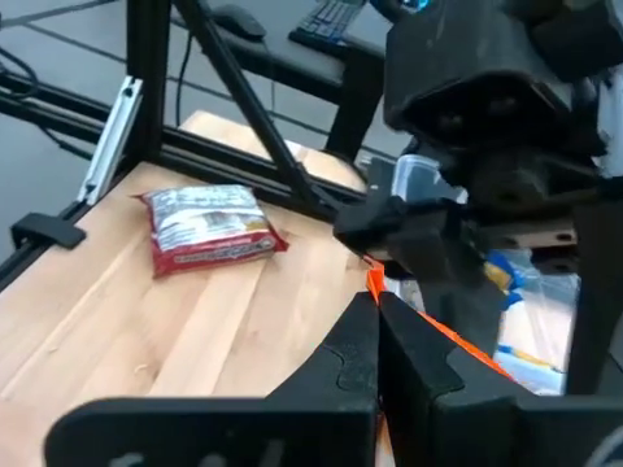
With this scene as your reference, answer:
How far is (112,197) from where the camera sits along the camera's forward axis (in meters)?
0.489

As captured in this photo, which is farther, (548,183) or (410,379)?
(548,183)

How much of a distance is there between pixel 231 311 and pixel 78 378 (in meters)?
0.135

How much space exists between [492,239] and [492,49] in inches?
3.23

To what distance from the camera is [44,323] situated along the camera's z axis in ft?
1.170

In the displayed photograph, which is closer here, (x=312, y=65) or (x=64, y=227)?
(x=64, y=227)

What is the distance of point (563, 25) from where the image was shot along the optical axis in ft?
0.348

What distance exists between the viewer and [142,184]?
1.708 feet

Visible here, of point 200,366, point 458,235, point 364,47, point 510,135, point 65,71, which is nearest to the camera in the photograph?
point 510,135

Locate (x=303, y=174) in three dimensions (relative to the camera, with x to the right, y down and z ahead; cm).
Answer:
(-1.0, -7.5, 53.5)

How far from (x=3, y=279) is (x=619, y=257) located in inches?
17.46

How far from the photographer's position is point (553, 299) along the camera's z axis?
0.579m

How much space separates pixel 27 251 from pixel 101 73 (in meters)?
2.384

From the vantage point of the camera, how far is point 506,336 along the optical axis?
1.630ft

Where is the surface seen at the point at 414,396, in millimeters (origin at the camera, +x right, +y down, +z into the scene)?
(17, 27, 69)

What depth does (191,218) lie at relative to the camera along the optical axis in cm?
44.9

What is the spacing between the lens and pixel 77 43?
8.535 ft

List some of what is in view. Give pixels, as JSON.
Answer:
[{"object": "orange packet", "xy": [375, 280]}]
